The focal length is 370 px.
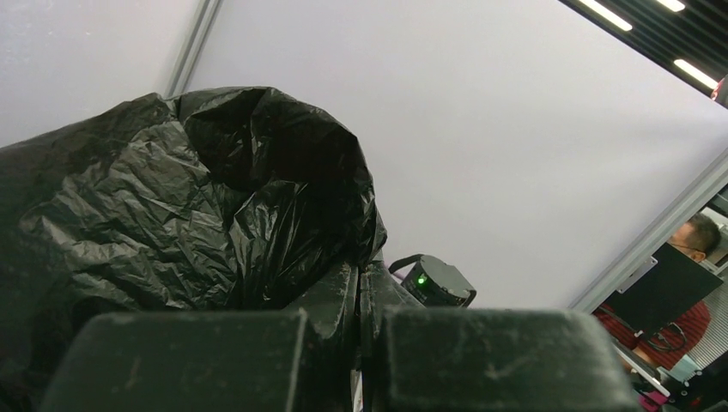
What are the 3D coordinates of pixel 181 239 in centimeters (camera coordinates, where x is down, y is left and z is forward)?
(1.1, 6.3, 12.8)

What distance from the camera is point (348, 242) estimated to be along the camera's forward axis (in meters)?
0.133

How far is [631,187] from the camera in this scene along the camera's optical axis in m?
0.731

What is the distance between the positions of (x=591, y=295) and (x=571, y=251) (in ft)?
0.359

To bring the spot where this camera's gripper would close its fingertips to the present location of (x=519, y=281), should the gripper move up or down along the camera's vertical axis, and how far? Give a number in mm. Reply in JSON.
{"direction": "down", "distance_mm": 145}

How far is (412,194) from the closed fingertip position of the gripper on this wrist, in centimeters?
67.6

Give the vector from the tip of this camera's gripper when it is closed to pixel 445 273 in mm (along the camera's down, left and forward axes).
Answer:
(43, -79, 198)

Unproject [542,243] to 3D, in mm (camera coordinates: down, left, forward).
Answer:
(75, -384, 794)

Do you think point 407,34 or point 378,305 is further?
point 407,34

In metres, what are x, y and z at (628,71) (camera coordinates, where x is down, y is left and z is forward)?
(-0.252, -0.489, 0.677)

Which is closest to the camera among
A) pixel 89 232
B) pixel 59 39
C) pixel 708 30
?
pixel 89 232

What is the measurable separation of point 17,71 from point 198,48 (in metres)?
0.342

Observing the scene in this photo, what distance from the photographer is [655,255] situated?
2.818 ft

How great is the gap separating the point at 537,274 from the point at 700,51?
3205 mm

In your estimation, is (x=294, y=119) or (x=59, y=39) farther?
(x=59, y=39)

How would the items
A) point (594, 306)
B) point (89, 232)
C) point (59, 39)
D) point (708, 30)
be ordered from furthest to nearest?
point (708, 30), point (594, 306), point (59, 39), point (89, 232)

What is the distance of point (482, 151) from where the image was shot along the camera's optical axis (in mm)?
763

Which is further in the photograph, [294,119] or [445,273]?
[445,273]

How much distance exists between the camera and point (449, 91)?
741 mm

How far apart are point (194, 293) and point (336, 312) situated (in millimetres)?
70

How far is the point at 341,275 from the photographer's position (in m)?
0.108

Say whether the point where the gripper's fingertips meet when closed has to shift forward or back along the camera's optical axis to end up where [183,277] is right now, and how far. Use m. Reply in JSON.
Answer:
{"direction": "back", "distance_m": 0.024}

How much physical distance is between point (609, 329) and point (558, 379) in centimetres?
117.0

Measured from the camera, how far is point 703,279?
2.633ft

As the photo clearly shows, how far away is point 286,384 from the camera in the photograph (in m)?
0.031

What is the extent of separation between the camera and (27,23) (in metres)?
0.491

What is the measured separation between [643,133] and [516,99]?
0.246 meters
